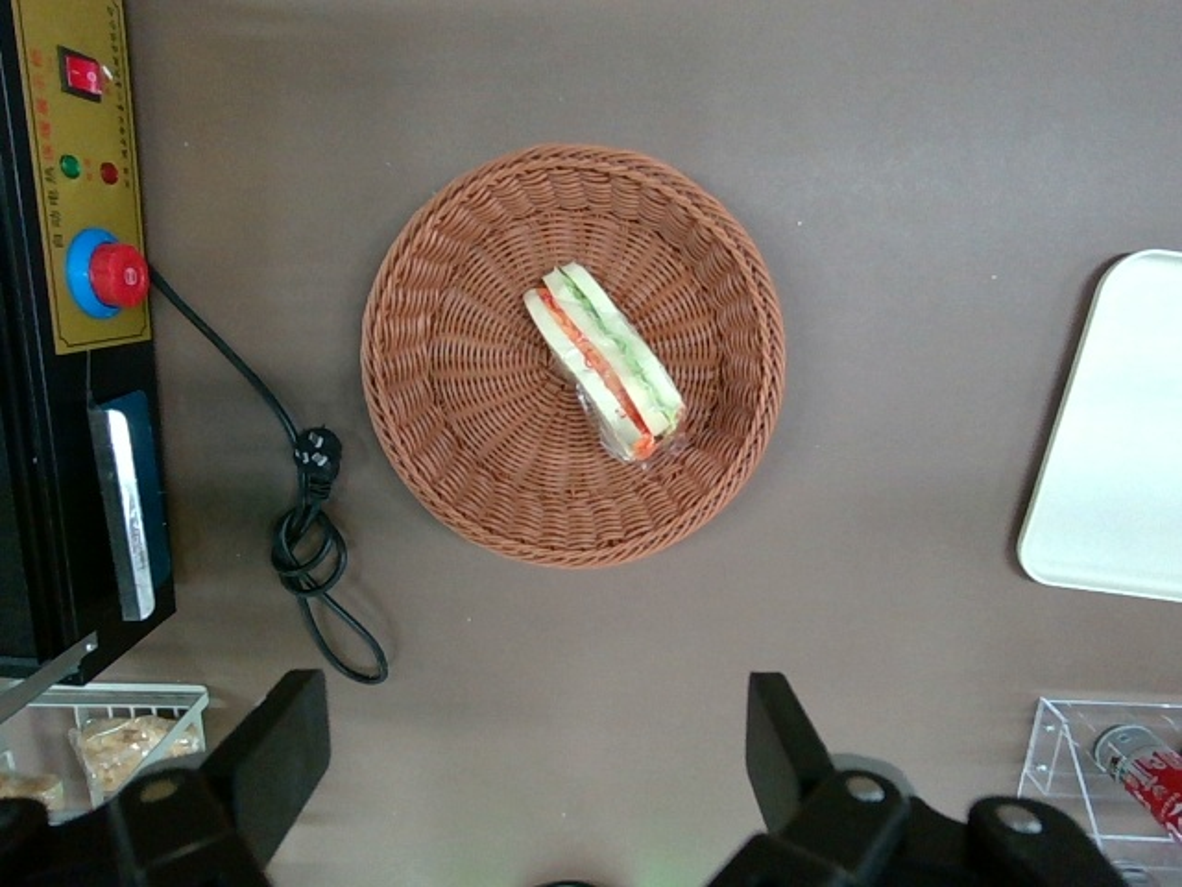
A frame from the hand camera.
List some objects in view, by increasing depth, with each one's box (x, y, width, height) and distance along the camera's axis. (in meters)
wrapped sandwich: [525, 262, 160, 200]; 0.442 m
round wicker basket: [362, 144, 423, 423]; 0.545 m
white tray: [1018, 249, 164, 352]; 0.566 m
black power cord: [150, 268, 240, 418]; 0.590 m
packaged bread: [70, 715, 131, 80]; 0.603 m
clear plastic bin: [1018, 699, 164, 188]; 0.631 m

